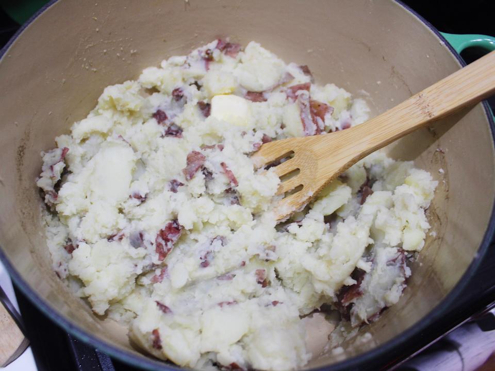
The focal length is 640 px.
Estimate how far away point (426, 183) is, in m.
0.404
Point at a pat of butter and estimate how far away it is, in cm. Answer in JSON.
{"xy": [231, 109], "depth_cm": 43.1}
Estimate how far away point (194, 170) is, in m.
0.403
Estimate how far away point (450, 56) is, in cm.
38.9
